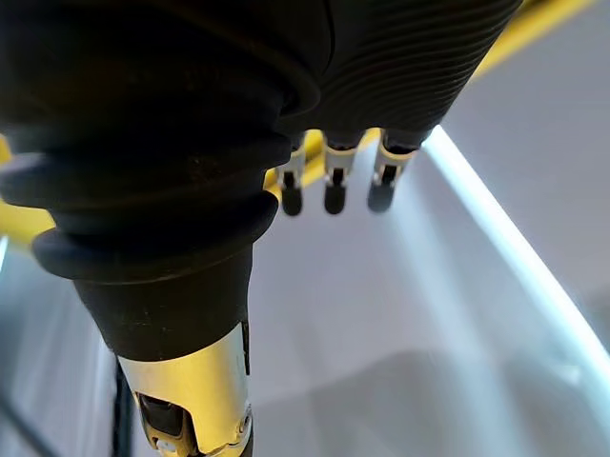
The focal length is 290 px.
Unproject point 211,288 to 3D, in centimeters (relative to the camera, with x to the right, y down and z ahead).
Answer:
(-2.1, 1.2, 6.8)

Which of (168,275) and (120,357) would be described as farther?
(120,357)

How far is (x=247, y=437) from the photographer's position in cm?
12.9

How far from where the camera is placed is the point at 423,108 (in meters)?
0.080

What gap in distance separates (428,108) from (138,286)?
3.38 inches

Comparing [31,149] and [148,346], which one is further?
[148,346]

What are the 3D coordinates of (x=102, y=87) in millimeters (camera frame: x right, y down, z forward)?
(-29, -23, 42)

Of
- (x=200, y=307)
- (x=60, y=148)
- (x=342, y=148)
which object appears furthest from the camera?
(x=342, y=148)

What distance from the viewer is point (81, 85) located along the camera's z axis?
0.042m

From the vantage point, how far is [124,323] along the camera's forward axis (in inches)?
2.67

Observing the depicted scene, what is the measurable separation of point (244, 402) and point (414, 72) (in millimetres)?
119

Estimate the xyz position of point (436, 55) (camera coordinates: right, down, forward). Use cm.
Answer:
(3.1, -4.1, 6.4)

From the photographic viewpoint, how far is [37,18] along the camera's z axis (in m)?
0.037

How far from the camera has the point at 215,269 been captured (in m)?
0.066

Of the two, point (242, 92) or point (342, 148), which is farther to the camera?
point (342, 148)

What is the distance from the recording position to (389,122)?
0.086m

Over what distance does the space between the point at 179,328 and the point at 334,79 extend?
0.071 meters

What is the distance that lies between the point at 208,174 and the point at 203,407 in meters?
0.073

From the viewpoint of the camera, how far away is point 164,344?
71 millimetres

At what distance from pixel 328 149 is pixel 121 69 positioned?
0.099 m

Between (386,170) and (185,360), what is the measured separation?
0.385 ft

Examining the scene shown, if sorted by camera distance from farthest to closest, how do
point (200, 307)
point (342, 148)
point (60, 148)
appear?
point (342, 148)
point (200, 307)
point (60, 148)

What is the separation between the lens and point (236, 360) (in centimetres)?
9.2
